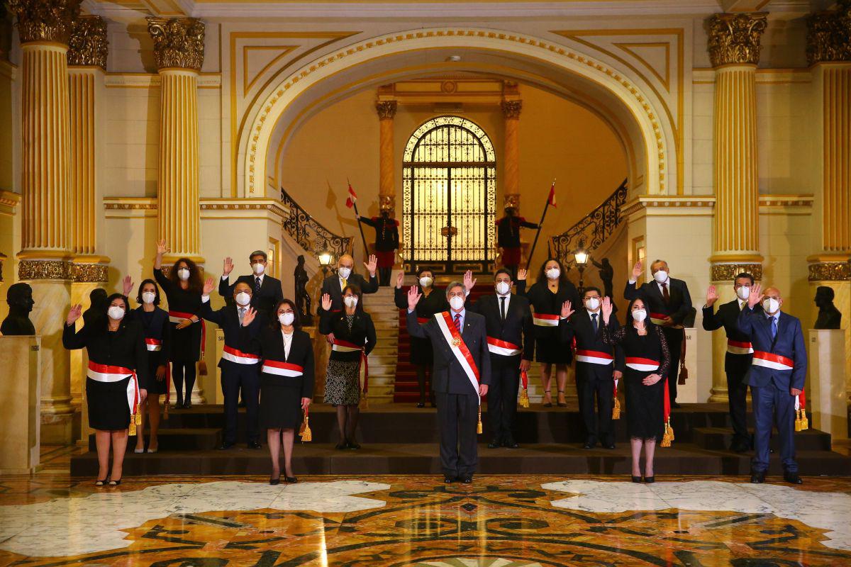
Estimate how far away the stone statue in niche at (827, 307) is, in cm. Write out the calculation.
Edges: (827, 286), (827, 329)
Physical size ≈ 40.2 cm
Size in the image = 329 - 286 = 43 px
Focal length ≈ 960 px
Depth = focal length × physical size / size in the image = 960 × 40.2 / 43 = 897.5 cm
